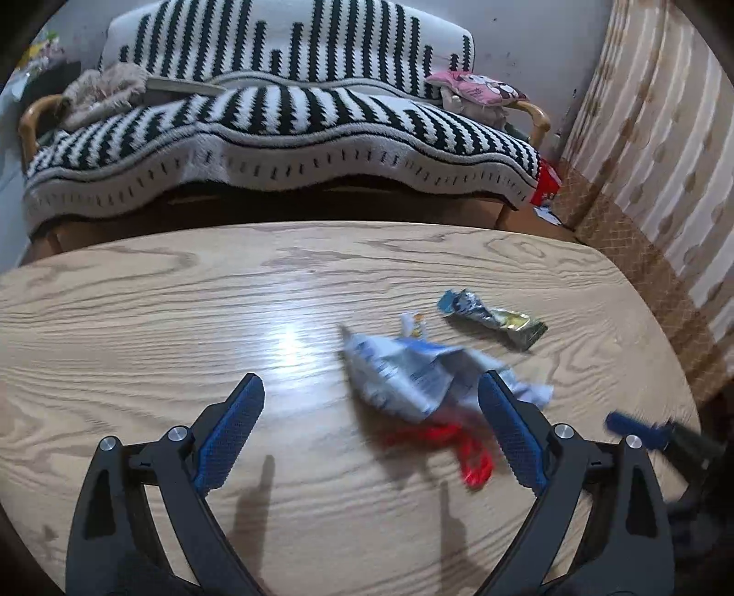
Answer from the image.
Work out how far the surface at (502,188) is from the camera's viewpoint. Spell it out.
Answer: thirty inches
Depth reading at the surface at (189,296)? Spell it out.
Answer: seven inches
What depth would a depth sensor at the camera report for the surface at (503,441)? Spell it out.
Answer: three inches
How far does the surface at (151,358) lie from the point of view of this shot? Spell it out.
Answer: six inches
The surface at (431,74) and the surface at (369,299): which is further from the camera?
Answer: the surface at (431,74)
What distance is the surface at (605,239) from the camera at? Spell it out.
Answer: fifty-four inches
